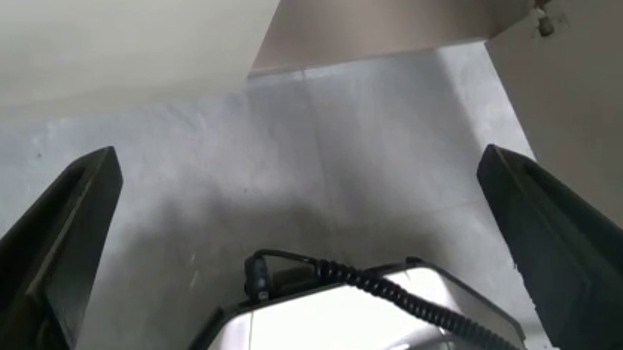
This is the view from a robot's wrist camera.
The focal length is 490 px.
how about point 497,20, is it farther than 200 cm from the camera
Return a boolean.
False
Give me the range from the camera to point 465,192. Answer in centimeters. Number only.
80.9
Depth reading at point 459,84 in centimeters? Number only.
83.1
